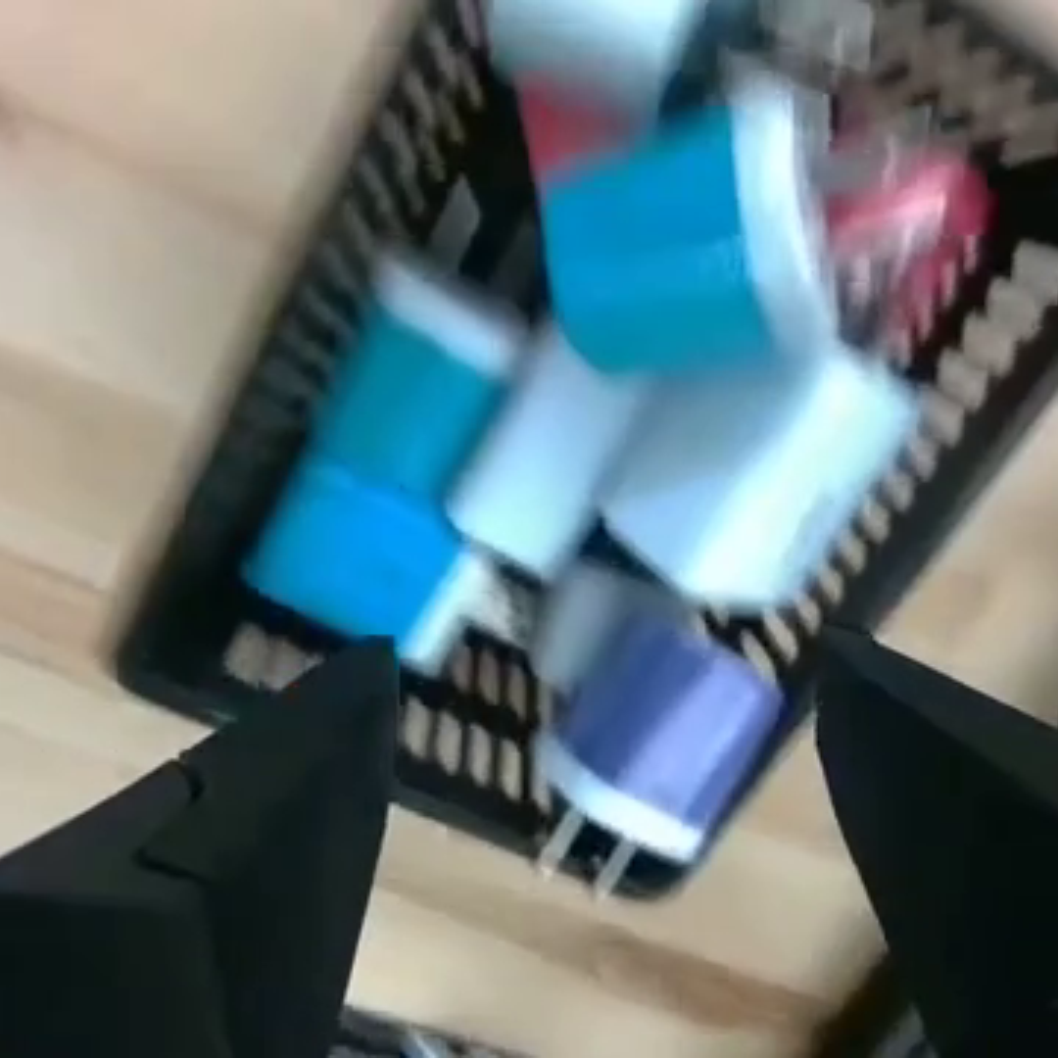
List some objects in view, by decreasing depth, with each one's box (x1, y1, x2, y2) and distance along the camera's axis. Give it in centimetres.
blue container: [244, 456, 497, 673], 16.9 cm
purple spool: [541, 614, 782, 890], 16.6 cm
white container: [447, 326, 647, 582], 16.5 cm
blue container: [312, 259, 526, 505], 16.0 cm
white container: [602, 350, 917, 611], 15.1 cm
red object: [826, 150, 993, 347], 14.2 cm
red object: [517, 82, 635, 185], 13.7 cm
blue container: [544, 73, 838, 373], 12.6 cm

